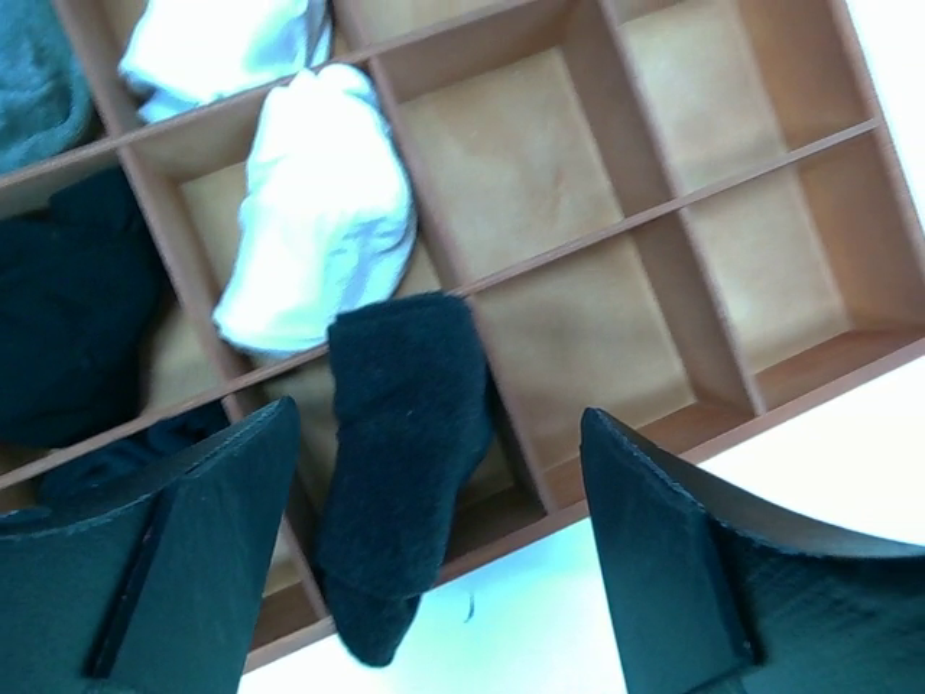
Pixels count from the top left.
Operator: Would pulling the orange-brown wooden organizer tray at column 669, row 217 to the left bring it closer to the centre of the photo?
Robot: Yes.
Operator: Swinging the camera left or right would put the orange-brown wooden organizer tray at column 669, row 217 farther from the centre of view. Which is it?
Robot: Left.
